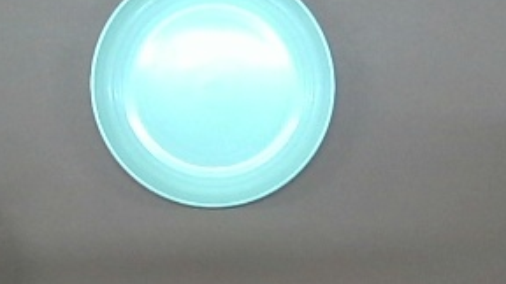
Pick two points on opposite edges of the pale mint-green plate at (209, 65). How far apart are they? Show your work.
Physical span ~ 19.8 cm
Edge pixels: (92, 85), (334, 85)
Span in the image = 334 - 92 = 242 px
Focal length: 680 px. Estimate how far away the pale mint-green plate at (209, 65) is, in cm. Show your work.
Depth = focal length * physical span / span in the image = 680 * 19.8 / 242 = 55.6 cm
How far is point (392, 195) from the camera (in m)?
0.587
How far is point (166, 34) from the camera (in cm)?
56.6
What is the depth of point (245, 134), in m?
0.574
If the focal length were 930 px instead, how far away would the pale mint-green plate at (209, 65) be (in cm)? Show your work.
Depth = focal length * physical span / span in the image = 930 * 19.8 / 242 = 76.1 cm
